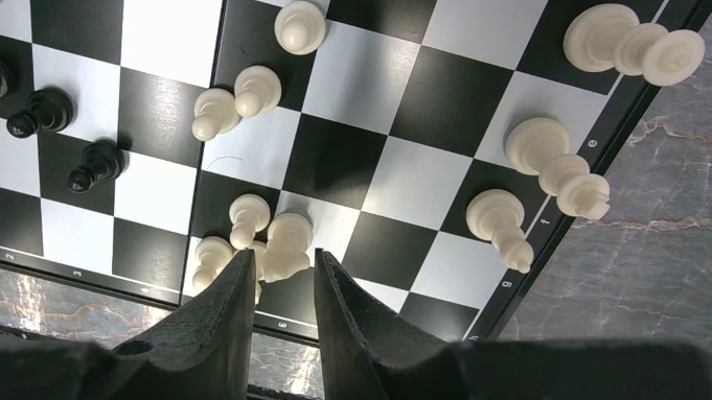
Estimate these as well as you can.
The board @ (133, 30) should sit in the middle of the final image. Trimming is not allowed, only adding canvas: which side, right or left? left
Cropping steadily from the right border, which object starts losing pixels first: the black pawn @ (101, 166) or the white pawn @ (496, 212)? the white pawn
If this photo were flipped horizontally, would the white pawn @ (496, 212) appear on the right or left side of the gripper? left
